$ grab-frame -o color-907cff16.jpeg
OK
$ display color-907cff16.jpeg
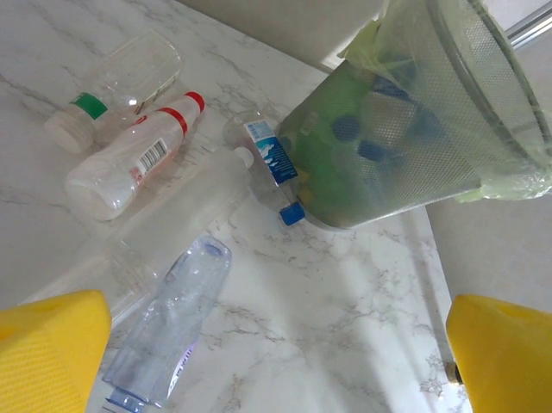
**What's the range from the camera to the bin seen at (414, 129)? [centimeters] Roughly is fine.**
34 centimeters

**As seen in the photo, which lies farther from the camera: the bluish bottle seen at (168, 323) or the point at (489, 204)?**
the point at (489, 204)

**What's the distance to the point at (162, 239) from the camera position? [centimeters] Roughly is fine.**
31 centimeters

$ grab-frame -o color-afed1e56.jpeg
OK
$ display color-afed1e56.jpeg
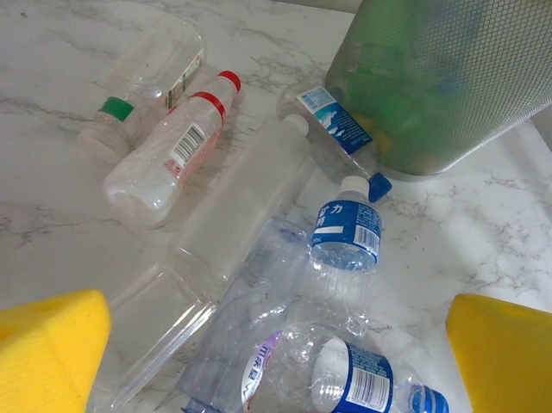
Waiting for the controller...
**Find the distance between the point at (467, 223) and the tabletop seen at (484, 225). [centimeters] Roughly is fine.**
3 centimeters

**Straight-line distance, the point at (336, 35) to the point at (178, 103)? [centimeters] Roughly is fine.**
32 centimeters

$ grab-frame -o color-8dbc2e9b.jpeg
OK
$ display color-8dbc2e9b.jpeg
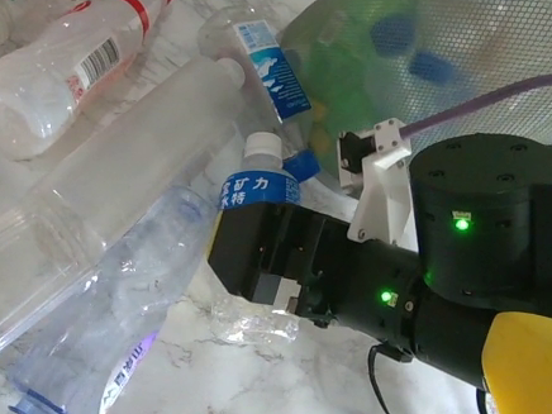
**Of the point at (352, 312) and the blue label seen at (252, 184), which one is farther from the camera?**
the blue label seen at (252, 184)

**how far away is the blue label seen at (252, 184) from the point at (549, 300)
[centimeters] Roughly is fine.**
21 centimeters

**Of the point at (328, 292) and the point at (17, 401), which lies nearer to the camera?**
the point at (17, 401)

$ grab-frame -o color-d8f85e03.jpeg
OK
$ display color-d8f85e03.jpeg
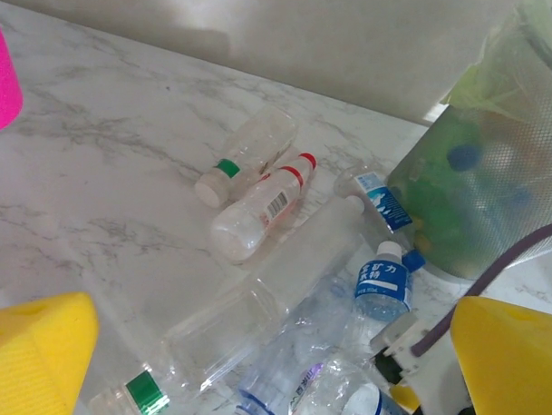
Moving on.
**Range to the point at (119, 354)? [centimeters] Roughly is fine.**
32 centimeters

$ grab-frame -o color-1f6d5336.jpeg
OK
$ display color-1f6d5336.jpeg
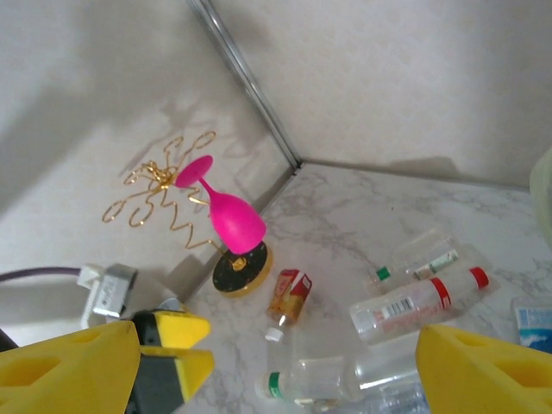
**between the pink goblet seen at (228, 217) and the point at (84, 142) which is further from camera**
the point at (84, 142)

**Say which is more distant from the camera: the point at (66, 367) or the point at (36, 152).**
the point at (36, 152)

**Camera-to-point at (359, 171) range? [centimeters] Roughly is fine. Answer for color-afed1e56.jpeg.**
36 centimeters

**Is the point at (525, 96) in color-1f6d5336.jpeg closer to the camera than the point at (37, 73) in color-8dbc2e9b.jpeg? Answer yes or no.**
no

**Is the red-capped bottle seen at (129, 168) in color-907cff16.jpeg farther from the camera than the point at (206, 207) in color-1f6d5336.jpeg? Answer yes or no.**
no

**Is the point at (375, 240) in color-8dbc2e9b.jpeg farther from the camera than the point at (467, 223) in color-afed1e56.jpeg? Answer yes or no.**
no

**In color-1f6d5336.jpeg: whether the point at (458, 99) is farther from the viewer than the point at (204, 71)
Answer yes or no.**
no

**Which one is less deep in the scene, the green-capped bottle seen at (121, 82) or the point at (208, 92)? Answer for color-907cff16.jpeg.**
the green-capped bottle seen at (121, 82)

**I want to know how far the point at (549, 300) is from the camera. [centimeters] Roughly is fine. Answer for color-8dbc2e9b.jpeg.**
22 centimeters

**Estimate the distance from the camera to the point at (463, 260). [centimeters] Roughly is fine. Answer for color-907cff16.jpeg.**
75 centimeters

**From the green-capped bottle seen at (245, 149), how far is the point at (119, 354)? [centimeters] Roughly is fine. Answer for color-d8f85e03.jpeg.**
26 centimeters

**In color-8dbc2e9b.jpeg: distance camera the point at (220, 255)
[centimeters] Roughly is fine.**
31 centimeters

